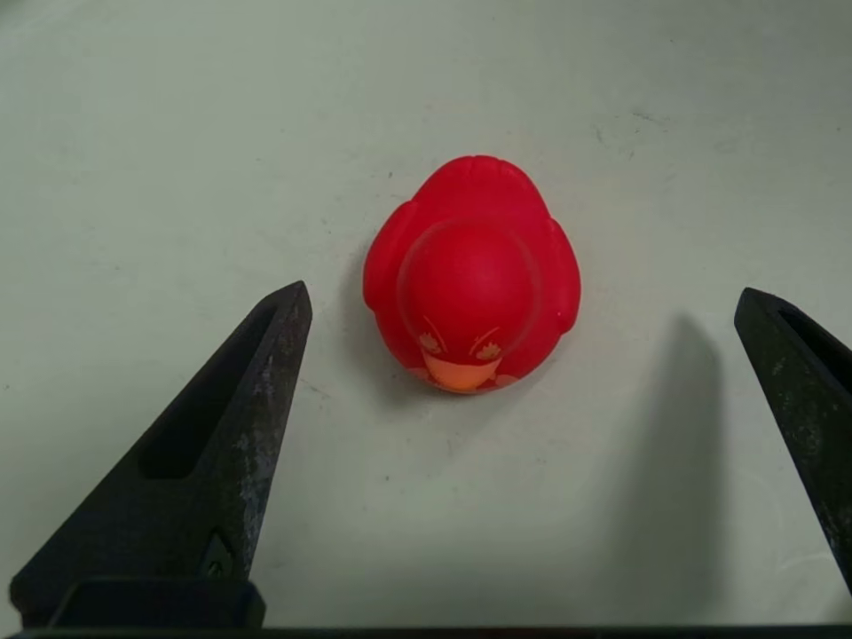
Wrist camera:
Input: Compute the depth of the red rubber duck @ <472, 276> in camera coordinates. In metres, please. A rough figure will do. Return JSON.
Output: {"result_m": 0.10}
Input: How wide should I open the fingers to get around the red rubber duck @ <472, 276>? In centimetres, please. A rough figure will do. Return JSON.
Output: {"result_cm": 4}
